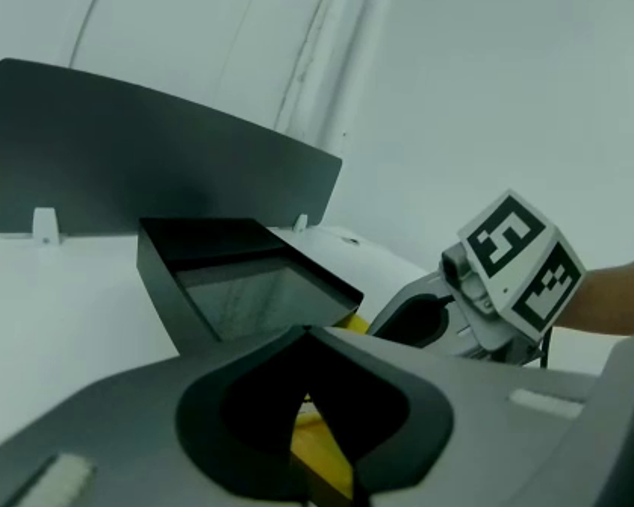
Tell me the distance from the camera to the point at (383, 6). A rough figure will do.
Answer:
52 cm.
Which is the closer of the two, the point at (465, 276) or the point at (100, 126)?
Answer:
The point at (465, 276).
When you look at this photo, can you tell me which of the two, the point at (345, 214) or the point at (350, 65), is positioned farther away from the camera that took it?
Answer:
The point at (345, 214).
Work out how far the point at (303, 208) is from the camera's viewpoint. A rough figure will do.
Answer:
66 cm.
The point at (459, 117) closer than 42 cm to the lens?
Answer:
No.
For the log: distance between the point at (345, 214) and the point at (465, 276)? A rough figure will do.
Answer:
79 cm.
